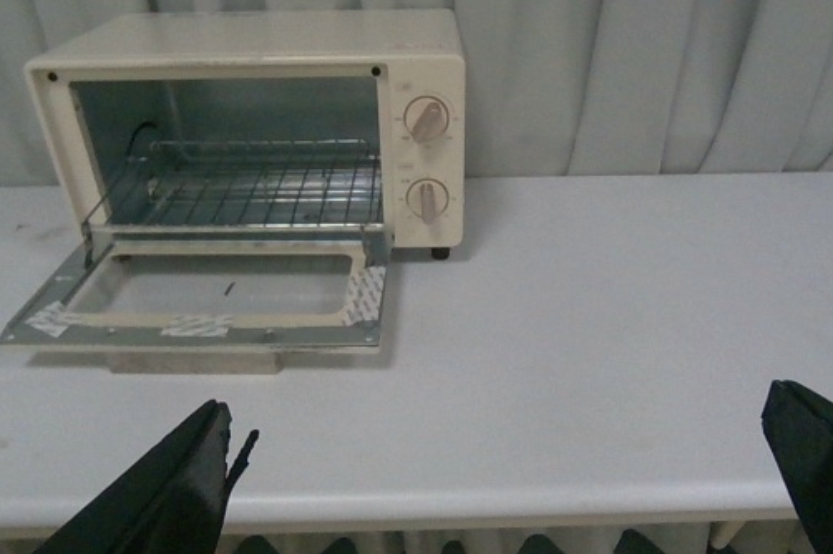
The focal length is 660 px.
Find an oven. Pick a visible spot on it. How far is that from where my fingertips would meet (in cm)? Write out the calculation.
Where the fingertips would meet: pixel (469, 405), depth ≈ 10.0 cm
Oven: pixel (248, 158), depth ≈ 75.4 cm
Forward = object depth − fingertip depth = 75.4 − 10.0 = 65.4 cm
Right of the fingertips ≈ -20.1 cm
Down from the fingertips ≈ -13.5 cm
Distance = √(forward² + right² + down²) = √(65.4² + (-20.1)² + (-13.5)²) = 69.7 cm
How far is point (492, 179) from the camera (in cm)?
79.4
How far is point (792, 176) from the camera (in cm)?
84.4
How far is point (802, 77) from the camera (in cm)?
72.2
